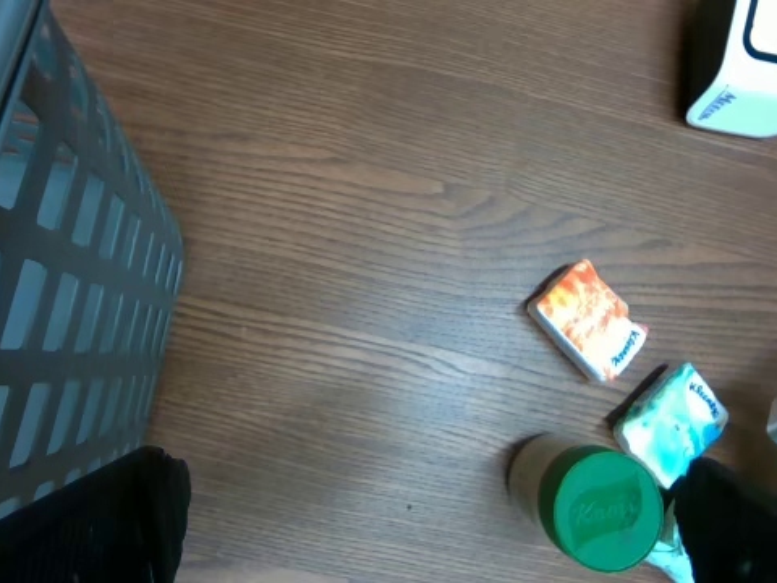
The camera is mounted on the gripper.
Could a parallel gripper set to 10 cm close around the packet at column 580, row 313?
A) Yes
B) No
A) Yes
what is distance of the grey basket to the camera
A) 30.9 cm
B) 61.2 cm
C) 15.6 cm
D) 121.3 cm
C) 15.6 cm
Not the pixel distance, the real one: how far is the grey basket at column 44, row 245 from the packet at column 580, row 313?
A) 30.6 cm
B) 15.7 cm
A) 30.6 cm
